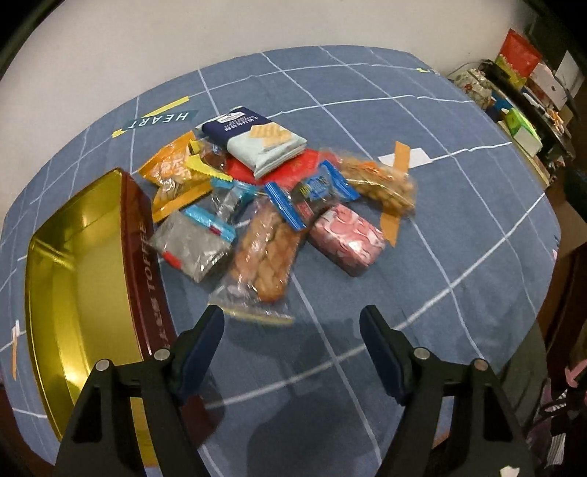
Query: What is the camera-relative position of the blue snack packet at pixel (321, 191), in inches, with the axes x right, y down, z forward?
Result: (0.8, -1.7, 6.3)
